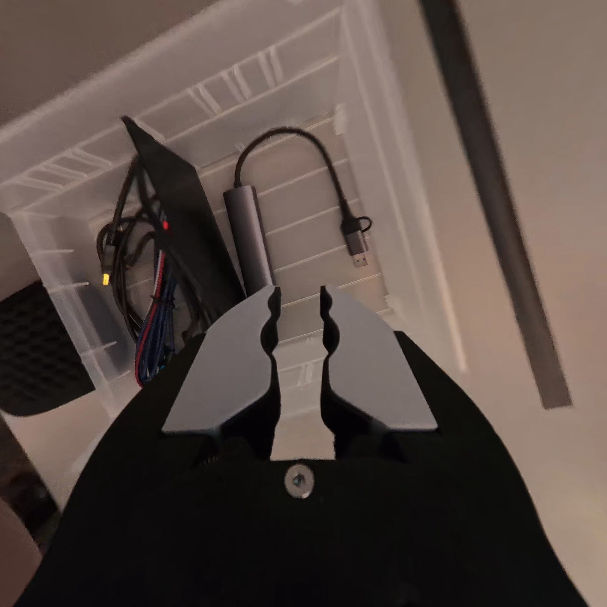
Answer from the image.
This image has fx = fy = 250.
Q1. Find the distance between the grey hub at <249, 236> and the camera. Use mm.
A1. Around 227 millimeters.

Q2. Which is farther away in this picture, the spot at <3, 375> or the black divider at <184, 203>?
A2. The spot at <3, 375>, it's more distant.

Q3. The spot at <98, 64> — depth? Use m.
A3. Roughly 0.228 meters from the viewpoint.

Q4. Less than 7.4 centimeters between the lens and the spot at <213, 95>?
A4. No.

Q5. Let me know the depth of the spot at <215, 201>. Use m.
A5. Roughly 0.238 meters from the viewpoint.

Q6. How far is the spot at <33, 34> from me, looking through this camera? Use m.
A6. Roughly 0.229 meters from the viewpoint.

